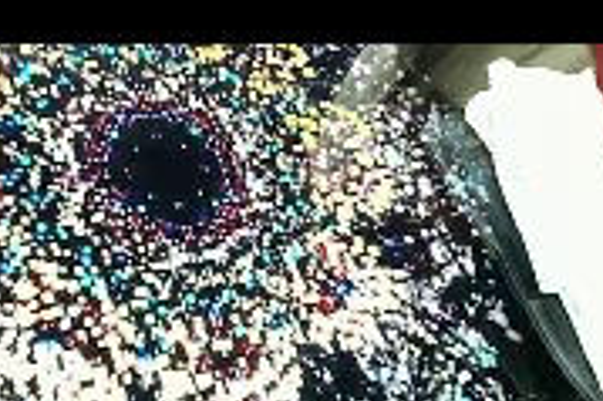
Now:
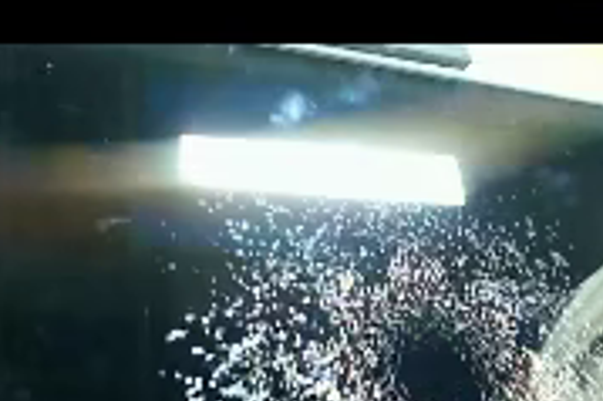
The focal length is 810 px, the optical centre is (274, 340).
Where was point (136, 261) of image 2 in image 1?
out of view
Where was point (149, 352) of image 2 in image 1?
out of view
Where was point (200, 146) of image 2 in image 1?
out of view
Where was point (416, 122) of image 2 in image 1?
out of view
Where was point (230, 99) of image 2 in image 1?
out of view
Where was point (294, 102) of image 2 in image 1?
out of view
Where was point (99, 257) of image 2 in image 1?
out of view
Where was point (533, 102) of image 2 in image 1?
out of view
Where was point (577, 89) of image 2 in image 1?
out of view
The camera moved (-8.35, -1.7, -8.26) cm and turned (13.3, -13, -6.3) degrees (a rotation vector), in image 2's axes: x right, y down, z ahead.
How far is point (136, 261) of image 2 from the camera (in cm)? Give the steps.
In image 1: out of view, so can't triangulate
Estimated depth: about 66.5 cm
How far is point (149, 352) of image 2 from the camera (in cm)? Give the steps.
In image 1: out of view, so can't triangulate
Estimated depth: about 62.4 cm
